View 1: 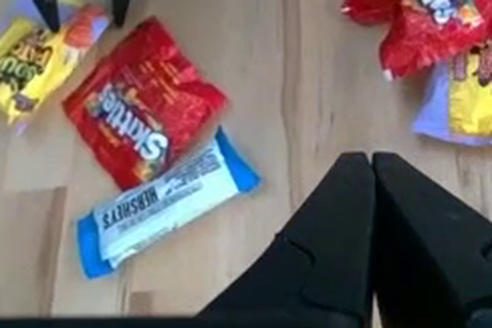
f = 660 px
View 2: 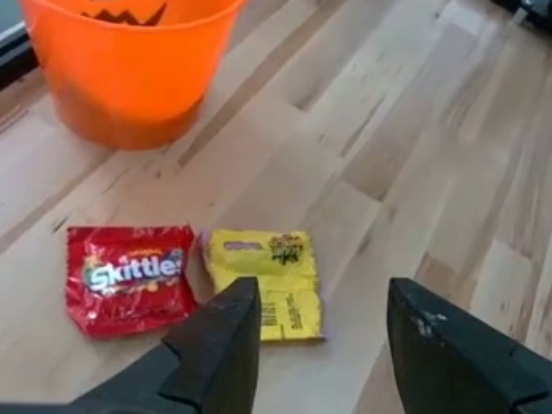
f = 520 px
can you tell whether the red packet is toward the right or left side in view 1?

Left.

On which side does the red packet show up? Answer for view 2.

Left.

